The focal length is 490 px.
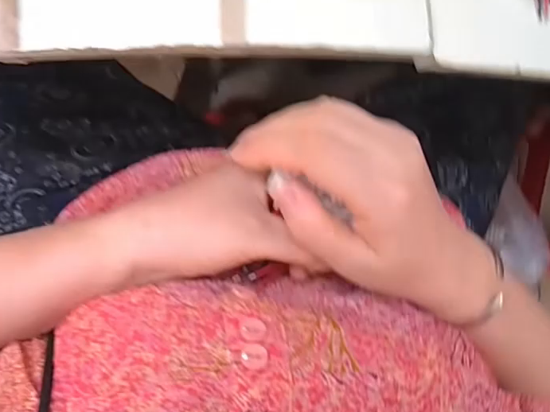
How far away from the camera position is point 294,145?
22.5 cm

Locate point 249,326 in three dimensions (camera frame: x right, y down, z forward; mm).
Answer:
(-10, 57, 228)

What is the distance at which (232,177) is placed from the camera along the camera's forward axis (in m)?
0.26

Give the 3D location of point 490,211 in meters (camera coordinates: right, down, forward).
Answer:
(0.235, 0.011, 0.490)

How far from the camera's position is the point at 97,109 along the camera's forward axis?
411mm

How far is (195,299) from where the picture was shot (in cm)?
24.3

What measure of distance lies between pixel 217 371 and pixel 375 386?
0.251 feet

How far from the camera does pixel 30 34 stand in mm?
233

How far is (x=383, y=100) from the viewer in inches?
18.56

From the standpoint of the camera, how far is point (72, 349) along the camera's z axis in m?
0.21

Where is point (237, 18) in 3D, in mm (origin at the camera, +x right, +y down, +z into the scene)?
(-17, -99, 248)

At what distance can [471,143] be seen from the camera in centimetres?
45.9

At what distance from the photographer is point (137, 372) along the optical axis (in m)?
0.21
